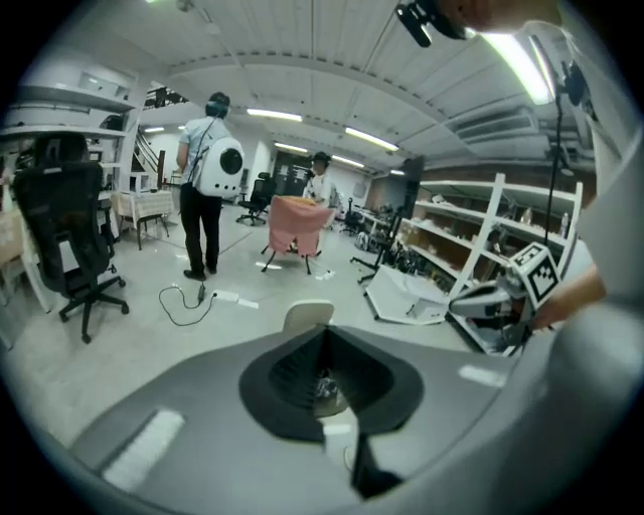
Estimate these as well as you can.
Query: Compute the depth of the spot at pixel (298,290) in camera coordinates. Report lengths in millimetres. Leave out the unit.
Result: 1545
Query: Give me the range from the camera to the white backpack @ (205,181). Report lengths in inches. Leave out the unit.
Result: 31.7
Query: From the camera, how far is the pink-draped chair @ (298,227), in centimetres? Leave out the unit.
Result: 149.6
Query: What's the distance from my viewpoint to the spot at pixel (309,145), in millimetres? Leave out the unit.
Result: 4638
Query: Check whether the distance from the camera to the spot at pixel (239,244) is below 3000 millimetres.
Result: Yes
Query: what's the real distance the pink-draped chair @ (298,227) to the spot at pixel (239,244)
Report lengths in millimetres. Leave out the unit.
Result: 1186
